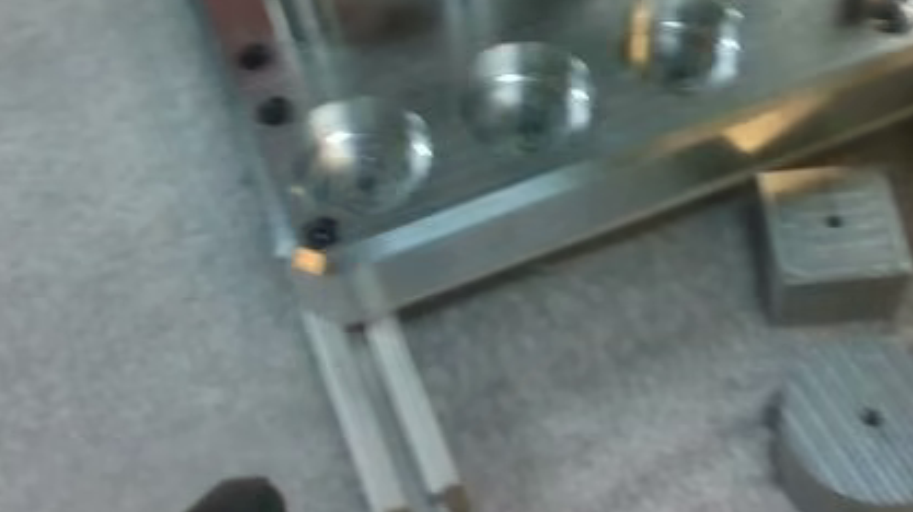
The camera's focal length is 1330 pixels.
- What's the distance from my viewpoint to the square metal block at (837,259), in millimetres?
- About 396 mm.
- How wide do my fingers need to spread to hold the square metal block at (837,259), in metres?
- About 0.042 m.
